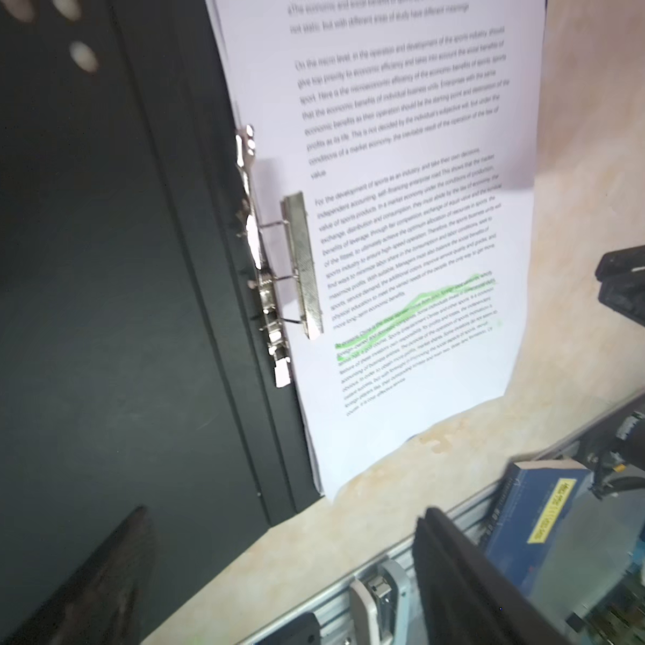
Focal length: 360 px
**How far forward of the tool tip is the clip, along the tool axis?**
126mm.

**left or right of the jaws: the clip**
Right.

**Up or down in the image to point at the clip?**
Up.

